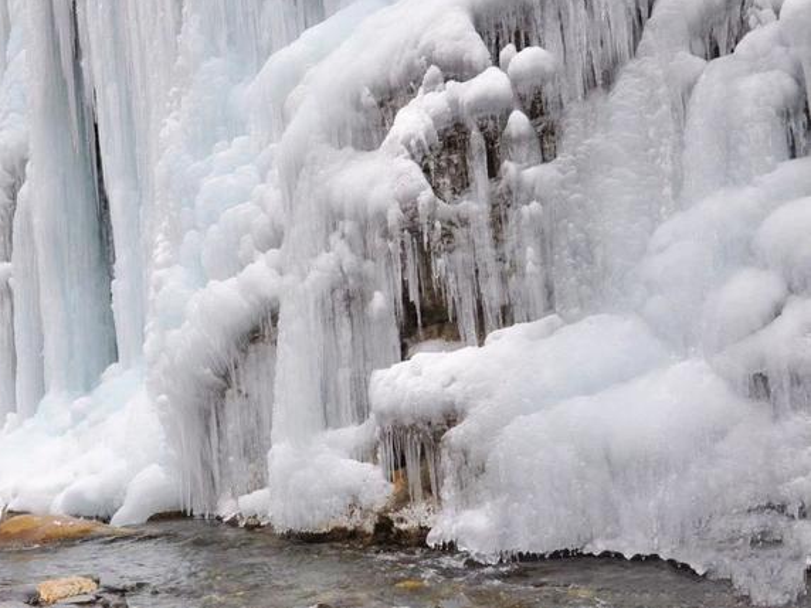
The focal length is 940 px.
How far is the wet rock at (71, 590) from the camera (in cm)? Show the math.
Edge pixels: (36, 594), (97, 581)
True size ≈ 38.4 cm
Size in pixels = sqrt((97 - 36)^2 + (594 - 581)^2) = 62 px
Depth = focal length * true size / size in pixels = 940 * 38.4 / 62 = 582.2 cm
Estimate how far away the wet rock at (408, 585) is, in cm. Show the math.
Edge pixels: (395, 584), (426, 584)
True size ≈ 16.2 cm
Size in pixels = 426 - 395 = 31 px
Depth = focal length * true size / size in pixels = 940 * 16.2 / 31 = 491.2 cm
